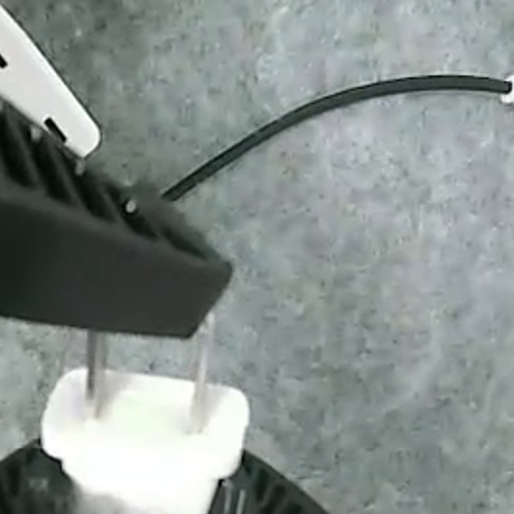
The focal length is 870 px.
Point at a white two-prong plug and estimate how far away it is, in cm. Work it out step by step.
Location: (143, 441)
Opposite edges: (66, 377), (221, 480)
Size in pixels = sqrt((221 - 66)^2 + (480 - 377)^2) = 186 px
Physical size: about 2.6 cm
Distance from the camera = focal length * physical size / size in pixels = 870 * 2.6 / 186 = 12.2 cm
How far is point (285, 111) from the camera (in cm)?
24.4
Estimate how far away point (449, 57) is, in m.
0.253
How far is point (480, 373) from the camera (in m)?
0.272
